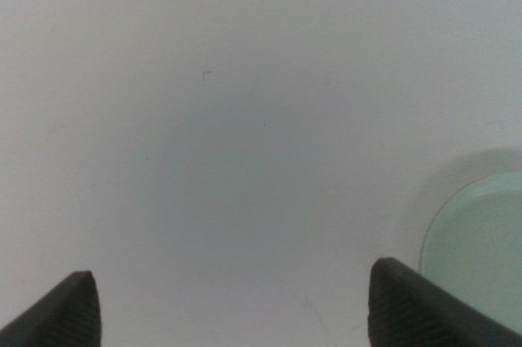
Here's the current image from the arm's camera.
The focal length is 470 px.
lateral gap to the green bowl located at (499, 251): Right: 8.9in.
